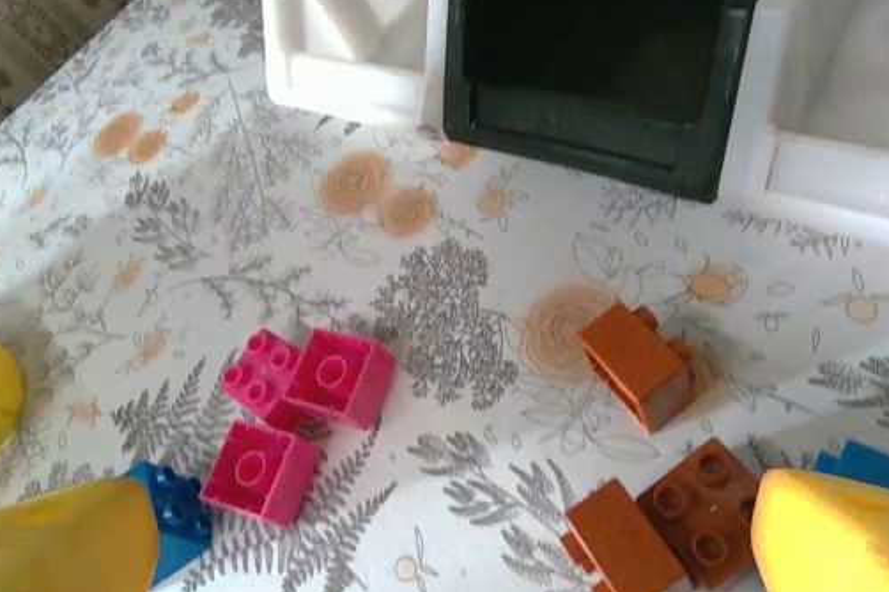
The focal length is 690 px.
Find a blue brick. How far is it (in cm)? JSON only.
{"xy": [176, 495], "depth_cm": 26.7}
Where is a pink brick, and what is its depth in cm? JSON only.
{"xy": [261, 475], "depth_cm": 25.5}
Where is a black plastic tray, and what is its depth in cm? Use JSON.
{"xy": [595, 55], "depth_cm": 33.6}
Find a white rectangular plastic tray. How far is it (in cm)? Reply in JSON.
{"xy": [813, 162], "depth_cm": 21.8}
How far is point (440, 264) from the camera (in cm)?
30.6
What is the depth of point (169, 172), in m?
0.422
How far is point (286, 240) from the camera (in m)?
0.351
